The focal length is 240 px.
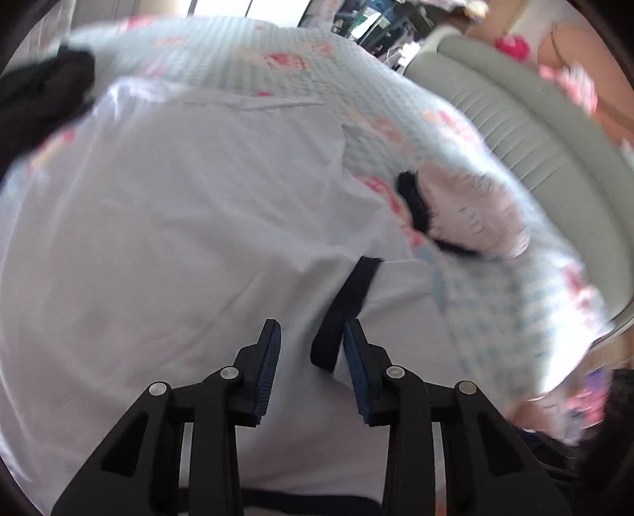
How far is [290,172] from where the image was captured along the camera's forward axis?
244 mm

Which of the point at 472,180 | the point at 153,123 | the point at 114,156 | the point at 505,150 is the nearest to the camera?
the point at 114,156

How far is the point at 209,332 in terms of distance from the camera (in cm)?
13.5

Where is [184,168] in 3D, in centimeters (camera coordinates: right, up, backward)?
(-12.1, 9.1, -19.8)

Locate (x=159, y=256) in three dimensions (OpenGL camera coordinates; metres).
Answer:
(-0.105, 0.006, -0.147)

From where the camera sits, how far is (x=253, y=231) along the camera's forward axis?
17.9 centimetres

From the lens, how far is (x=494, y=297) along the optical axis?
0.248m

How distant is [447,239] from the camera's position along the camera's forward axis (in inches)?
10.41

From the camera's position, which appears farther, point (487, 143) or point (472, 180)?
point (487, 143)

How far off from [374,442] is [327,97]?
1.819ft

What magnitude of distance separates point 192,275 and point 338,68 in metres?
0.767

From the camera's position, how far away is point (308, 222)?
21.0cm

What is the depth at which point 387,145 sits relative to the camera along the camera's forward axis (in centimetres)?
38.6

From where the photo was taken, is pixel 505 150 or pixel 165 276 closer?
pixel 165 276

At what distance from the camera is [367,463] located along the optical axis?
116 mm

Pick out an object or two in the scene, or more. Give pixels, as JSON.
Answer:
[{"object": "ribbed grey headboard", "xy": [527, 131]}]

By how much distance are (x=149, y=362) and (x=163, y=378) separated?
0.043 feet

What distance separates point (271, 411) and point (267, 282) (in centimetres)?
8.2
